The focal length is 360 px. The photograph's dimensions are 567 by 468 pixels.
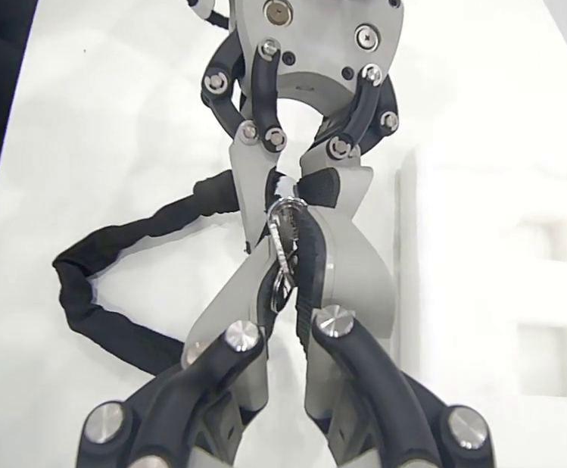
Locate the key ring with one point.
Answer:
[281,256]

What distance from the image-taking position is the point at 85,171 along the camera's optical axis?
1.102 ft

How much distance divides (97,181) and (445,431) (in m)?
0.344

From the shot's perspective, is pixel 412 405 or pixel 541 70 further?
pixel 541 70

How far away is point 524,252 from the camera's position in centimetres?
26.6

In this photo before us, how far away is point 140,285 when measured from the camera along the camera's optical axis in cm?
29.6

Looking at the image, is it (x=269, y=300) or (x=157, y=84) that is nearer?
(x=269, y=300)

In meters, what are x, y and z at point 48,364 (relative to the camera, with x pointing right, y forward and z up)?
(-0.183, 0.276, -0.101)

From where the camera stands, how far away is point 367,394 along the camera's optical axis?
0.071m

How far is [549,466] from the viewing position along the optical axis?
8.33 inches

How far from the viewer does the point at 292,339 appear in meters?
0.277

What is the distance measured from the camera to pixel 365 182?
0.157m

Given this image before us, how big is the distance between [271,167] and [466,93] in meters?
0.298

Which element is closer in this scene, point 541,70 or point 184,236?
point 184,236

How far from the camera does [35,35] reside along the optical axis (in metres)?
0.401

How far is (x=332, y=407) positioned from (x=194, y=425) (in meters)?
0.036

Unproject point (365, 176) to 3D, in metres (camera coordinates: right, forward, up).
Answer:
(0.034, 0.157, 0.025)

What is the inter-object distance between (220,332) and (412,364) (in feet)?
0.621
